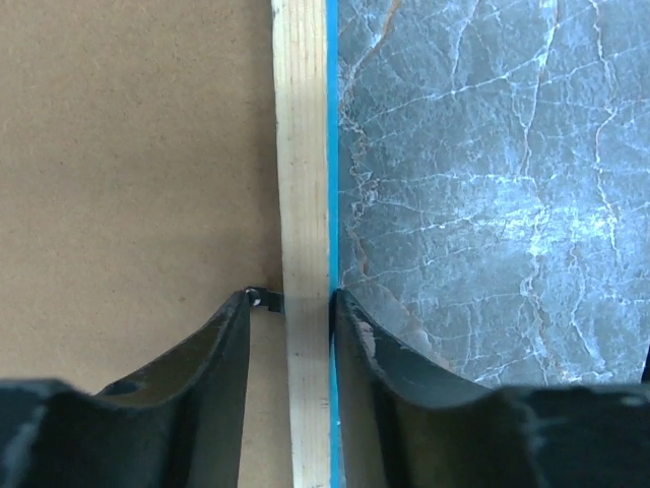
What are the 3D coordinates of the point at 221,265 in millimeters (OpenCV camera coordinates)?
(-35, 7, 145)

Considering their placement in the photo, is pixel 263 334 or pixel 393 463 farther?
pixel 263 334

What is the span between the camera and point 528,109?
0.418ft

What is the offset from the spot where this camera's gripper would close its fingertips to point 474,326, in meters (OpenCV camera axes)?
(0.062, 0.009, 0.003)

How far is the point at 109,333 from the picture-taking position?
0.16 m

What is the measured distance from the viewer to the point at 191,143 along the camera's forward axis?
132 mm

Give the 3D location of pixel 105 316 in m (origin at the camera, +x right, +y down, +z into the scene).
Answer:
(-0.082, 0.027, 0.159)

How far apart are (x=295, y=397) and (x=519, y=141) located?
0.11m

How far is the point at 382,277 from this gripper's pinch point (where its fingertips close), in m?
0.03

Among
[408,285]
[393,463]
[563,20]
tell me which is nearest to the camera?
[393,463]

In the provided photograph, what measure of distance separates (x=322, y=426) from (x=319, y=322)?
4.3 centimetres

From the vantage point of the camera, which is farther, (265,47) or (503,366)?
(503,366)

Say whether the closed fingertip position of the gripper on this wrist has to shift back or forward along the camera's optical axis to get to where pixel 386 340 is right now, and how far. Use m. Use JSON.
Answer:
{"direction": "back", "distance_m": 0.050}

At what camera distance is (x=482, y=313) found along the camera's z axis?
15.0cm

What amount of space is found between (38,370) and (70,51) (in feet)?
0.42

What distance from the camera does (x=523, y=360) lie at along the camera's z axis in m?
0.15

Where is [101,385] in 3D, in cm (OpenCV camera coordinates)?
(-9.1, 5.7, 17.1)

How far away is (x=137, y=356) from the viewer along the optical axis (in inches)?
6.45

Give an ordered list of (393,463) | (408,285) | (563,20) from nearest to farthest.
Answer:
(393,463) < (563,20) < (408,285)

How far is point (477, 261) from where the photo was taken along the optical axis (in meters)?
0.14

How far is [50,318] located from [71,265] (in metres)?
0.03

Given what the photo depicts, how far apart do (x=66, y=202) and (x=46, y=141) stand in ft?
0.07

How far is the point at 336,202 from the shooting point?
0.461 ft

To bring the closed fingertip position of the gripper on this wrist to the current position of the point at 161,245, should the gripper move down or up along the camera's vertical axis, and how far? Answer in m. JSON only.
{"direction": "up", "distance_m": 0.019}

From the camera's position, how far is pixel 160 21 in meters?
0.12

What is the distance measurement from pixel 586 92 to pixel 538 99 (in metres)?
0.01

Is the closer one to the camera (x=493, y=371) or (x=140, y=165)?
(x=140, y=165)
